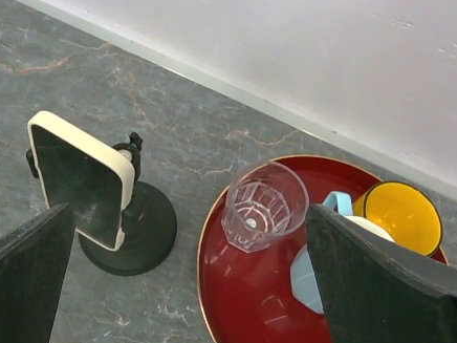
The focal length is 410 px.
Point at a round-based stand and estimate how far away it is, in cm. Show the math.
Pixel: (150, 228)
Endpoints: (99, 267), (170, 203)
Span in pixels = sqrt((170 - 99)^2 + (267 - 203)^2) = 96 px
Real span ≈ 10.6 cm
Distance = focal length * real span / span in pixels = 410 * 10.6 / 96 = 45.3 cm
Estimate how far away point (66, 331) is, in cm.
41.5
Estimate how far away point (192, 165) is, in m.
0.53
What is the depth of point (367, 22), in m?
0.45
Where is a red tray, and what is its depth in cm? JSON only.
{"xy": [271, 340], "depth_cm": 43.5}
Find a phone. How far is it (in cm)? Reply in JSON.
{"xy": [83, 172], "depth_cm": 27.0}
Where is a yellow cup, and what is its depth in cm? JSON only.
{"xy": [392, 205], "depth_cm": 46.4}
